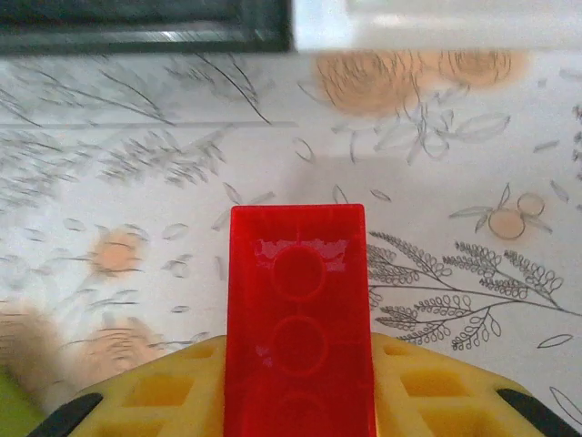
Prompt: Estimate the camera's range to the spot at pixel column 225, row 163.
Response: 13.3 centimetres

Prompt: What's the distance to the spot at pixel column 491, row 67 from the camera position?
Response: 13.5 centimetres

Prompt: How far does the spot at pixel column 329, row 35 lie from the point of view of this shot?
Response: 10.8 centimetres

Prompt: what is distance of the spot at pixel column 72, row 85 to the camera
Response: 14.8 centimetres

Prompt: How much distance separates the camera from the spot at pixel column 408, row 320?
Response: 11.4 centimetres

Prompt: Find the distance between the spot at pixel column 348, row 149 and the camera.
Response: 13.1 centimetres

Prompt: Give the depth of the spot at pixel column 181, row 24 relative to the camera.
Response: 10.9 centimetres

